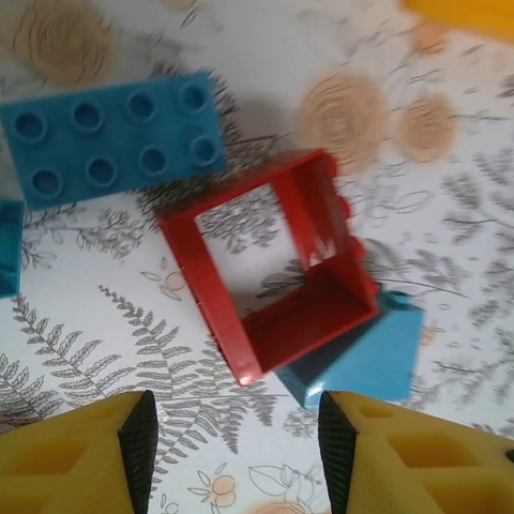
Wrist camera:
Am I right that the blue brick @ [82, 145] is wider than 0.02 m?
yes
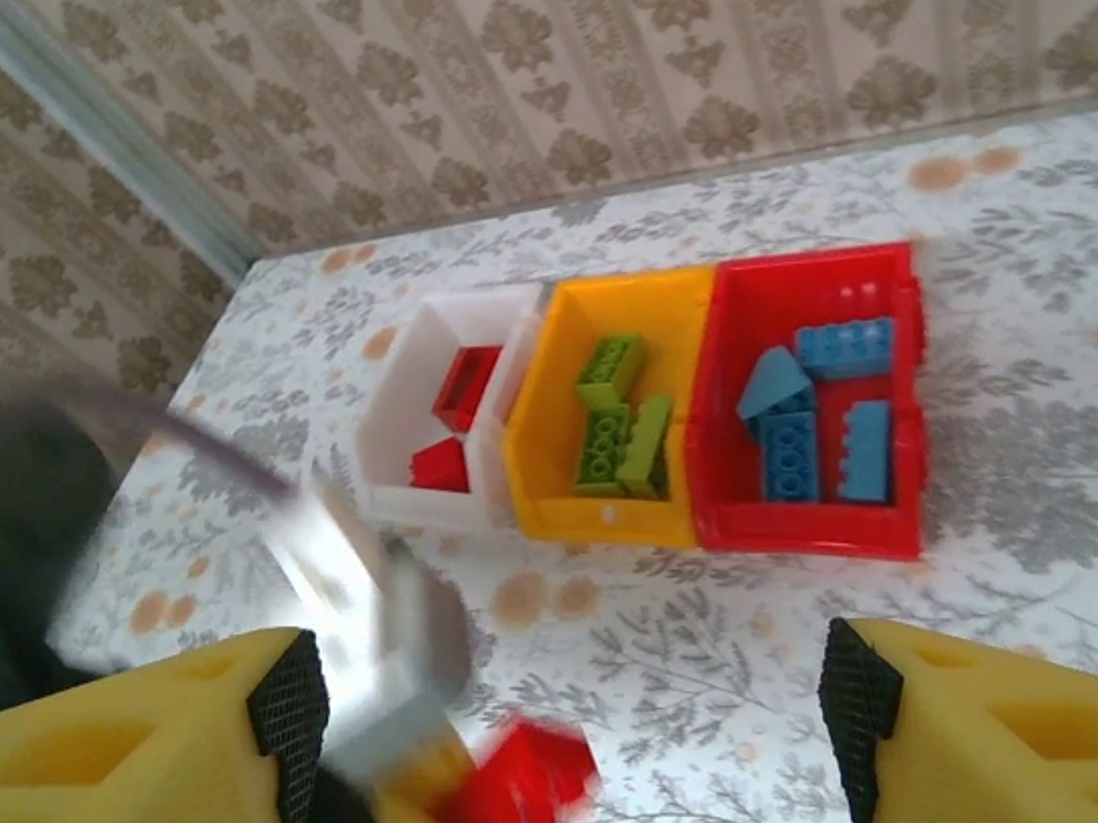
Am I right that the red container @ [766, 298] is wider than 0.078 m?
yes
